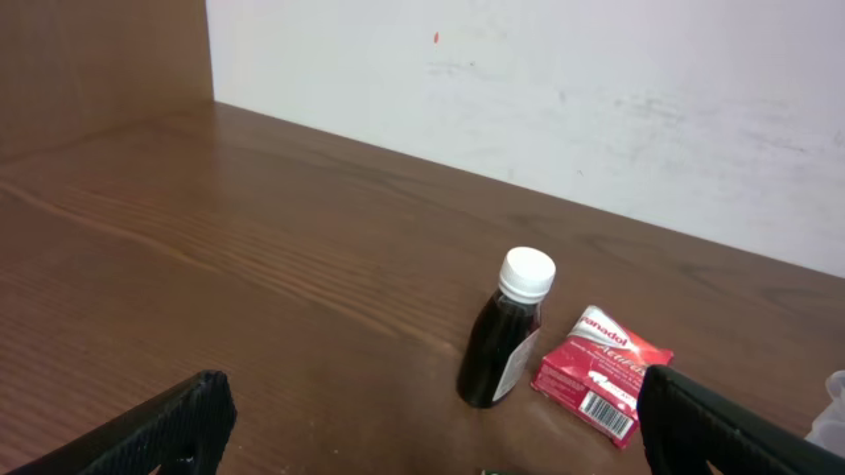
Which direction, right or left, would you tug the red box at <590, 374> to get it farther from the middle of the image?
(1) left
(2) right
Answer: 2
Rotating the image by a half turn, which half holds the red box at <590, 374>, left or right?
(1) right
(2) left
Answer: 2
